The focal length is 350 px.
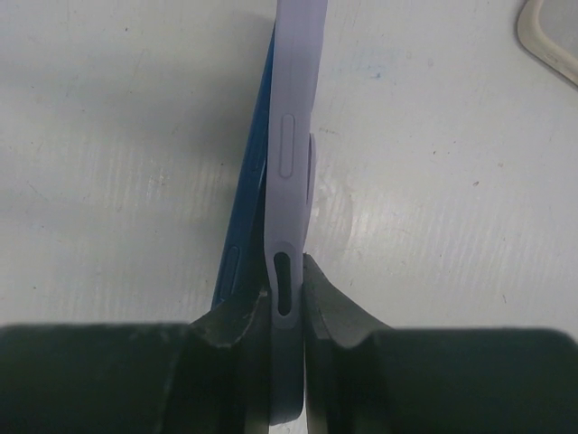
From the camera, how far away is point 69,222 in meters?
0.167

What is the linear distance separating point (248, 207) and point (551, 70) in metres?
0.181

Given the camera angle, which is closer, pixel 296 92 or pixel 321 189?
pixel 296 92

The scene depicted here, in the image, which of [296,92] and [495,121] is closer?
[296,92]

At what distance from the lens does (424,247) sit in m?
0.189

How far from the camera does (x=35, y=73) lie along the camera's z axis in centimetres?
15.8

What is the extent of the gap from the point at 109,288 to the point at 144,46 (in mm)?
117

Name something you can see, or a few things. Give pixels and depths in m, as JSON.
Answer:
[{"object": "pale lavender phone case", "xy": [293, 136], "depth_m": 0.102}]

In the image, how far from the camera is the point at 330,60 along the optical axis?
17.1 cm

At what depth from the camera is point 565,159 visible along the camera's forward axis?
0.191m

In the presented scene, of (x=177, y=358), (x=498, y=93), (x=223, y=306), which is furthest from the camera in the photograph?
(x=498, y=93)

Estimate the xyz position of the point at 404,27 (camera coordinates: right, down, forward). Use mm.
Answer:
(57, -96, 173)

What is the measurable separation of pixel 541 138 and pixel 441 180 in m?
0.061

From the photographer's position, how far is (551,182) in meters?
0.192

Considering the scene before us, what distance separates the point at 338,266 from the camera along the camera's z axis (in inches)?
7.29

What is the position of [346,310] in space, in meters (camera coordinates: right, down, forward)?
(0.014, 0.022, 0.088)

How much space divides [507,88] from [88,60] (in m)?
0.207

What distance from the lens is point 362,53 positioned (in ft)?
0.566
